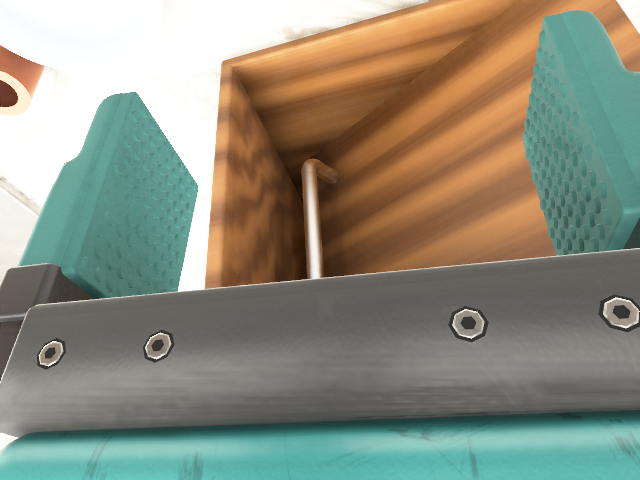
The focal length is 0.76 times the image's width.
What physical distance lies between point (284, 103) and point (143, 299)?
0.409 meters

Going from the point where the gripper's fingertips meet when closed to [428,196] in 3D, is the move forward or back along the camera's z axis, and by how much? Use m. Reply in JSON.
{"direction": "forward", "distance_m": 0.256}

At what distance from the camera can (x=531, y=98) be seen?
117mm

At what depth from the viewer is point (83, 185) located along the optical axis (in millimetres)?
104

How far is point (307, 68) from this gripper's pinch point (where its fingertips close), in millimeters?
325

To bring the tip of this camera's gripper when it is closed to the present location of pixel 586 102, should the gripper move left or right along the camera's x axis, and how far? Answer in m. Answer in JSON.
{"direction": "right", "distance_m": 0.043}

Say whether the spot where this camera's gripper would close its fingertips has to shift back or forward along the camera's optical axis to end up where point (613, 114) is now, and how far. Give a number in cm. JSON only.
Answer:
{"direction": "back", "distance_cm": 4.4}

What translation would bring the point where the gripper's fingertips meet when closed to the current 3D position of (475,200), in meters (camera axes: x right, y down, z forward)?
(0.106, 0.004, 0.222)

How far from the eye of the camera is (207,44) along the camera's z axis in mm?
417

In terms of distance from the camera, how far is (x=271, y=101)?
1.501 ft

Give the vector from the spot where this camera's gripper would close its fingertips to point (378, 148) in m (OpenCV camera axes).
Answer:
(0.049, -0.052, 0.320)

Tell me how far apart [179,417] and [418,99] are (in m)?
0.410

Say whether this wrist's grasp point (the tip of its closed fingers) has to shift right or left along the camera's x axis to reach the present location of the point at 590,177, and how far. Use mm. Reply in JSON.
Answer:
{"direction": "right", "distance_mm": 42}

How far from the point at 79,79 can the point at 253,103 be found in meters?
0.155

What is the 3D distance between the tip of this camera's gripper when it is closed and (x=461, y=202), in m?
0.251

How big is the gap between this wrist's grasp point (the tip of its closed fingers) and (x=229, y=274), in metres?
0.213

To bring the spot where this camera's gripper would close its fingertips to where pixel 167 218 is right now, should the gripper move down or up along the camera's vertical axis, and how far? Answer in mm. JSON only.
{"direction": "down", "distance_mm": 26}

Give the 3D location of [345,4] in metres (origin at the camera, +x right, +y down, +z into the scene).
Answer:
(0.021, -0.190, 0.394)

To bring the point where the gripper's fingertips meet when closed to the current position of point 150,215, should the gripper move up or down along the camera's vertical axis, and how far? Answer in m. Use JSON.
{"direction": "down", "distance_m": 0.026}

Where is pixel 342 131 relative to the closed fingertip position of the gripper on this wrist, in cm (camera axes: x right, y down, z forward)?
(1.8, -7.8, 36.8)
